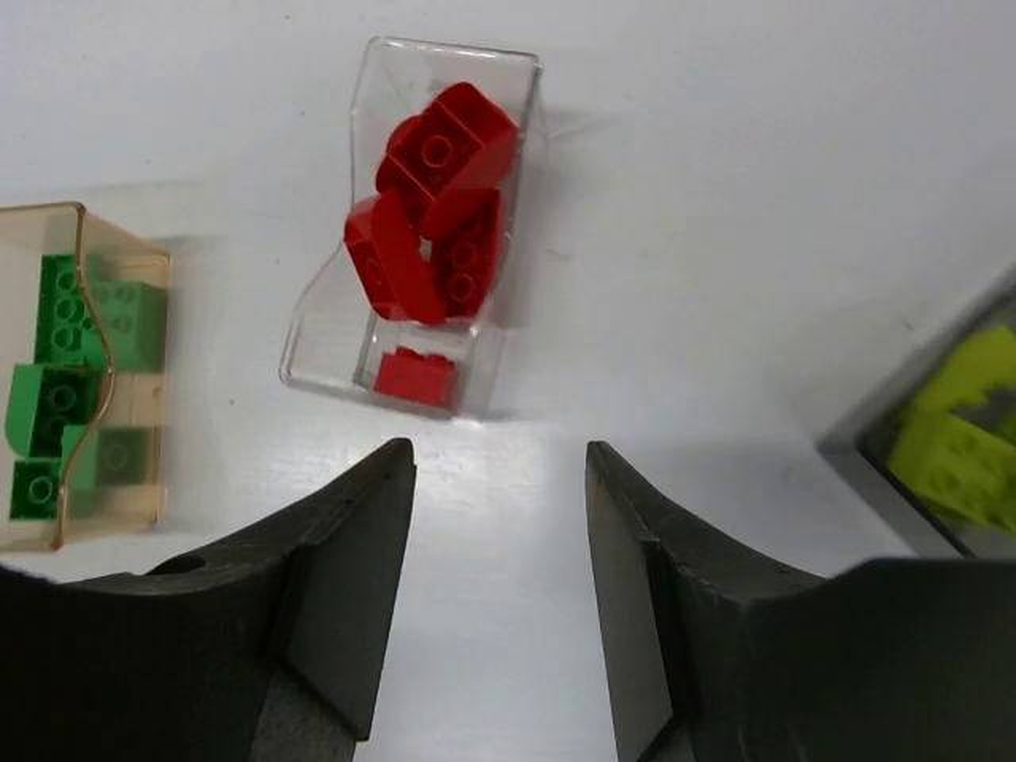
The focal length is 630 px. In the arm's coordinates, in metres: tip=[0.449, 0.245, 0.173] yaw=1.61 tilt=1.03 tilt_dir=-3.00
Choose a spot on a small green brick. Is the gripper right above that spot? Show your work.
Small green brick: at (37, 477)
Where the gripper would land: (567, 464)
Offset right in the picture ~ -0.270 m
Offset up in the picture ~ -0.008 m
Picture right, in the arm's axes = (cos(yaw), sin(yaw)) = (cos(1.61), sin(1.61)) = (-0.039, 0.999)
Picture up, in the arm's axes = (-sin(yaw), cos(yaw)) = (-0.999, -0.039)
Move = offset right * picture right + offset up * picture up = -0.270 * (-0.039, 0.999) + (-0.008) * (-0.999, -0.039) = (0.019, -0.269) m
New position = tip + move = (0.449, 0.245) + (0.019, -0.269) = (0.468, -0.024) m
Length of the move = sqrt(0.019**2 + (-0.269)**2) = 0.270 m
Lined up (within 0.02 m)? 0.270 >= 0.02, so no
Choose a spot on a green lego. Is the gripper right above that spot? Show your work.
Green lego: at (51, 397)
Where the gripper would land: (567, 464)
Offset right in the picture ~ -0.260 m
Offset up in the picture ~ 0.031 m
Picture right, in the arm's axes = (cos(yaw), sin(yaw)) = (cos(1.61), sin(1.61)) = (-0.039, 0.999)
Picture up, in the arm's axes = (-sin(yaw), cos(yaw)) = (-0.999, -0.039)
Move = offset right * picture right + offset up * picture up = -0.260 * (-0.039, 0.999) + 0.031 * (-0.999, -0.039) = (-0.021, -0.261) m
New position = tip + move = (0.449, 0.245) + (-0.021, -0.261) = (0.428, -0.016) m
Length of the move = sqrt((-0.021)**2 + (-0.261)**2) = 0.262 m
Lined up (within 0.02 m)? 0.262 >= 0.02, so no
